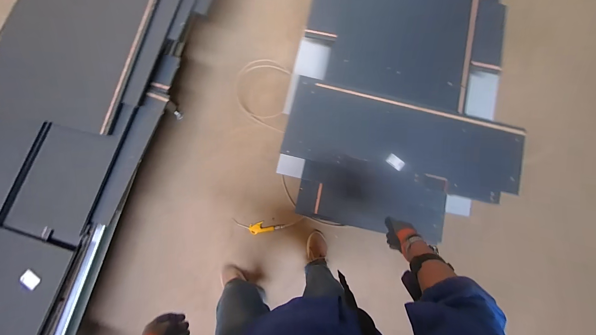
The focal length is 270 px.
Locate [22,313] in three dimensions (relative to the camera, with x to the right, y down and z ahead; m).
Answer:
(-0.995, 0.528, 0.967)

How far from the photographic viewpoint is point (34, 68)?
47.16 inches

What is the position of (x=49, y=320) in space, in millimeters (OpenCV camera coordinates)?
(-933, 574, 1005)

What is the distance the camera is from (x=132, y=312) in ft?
4.511

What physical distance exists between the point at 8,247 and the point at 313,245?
1218 millimetres

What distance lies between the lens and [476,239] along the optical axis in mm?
1589

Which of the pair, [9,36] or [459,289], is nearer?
[459,289]

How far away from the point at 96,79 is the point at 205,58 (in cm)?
59.4

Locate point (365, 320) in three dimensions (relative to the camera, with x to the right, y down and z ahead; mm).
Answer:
(143, 324, 565)

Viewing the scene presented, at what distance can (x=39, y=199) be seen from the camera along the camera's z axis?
105.1cm

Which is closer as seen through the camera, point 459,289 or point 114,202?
point 459,289

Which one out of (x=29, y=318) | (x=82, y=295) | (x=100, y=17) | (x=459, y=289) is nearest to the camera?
(x=459, y=289)

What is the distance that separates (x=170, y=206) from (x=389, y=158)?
3.827 feet

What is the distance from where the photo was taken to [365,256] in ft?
4.244

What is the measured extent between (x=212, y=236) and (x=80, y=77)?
3.539 ft

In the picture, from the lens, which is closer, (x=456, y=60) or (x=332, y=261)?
(x=456, y=60)

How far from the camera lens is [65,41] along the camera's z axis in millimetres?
1331

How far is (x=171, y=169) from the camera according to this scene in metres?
1.518

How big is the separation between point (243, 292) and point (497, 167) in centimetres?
103.5

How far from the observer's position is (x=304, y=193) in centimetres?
111.8

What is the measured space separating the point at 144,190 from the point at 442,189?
4.824ft

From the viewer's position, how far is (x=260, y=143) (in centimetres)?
151.0

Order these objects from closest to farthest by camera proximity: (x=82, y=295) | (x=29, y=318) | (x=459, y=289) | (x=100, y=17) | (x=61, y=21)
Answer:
1. (x=459, y=289)
2. (x=29, y=318)
3. (x=82, y=295)
4. (x=61, y=21)
5. (x=100, y=17)
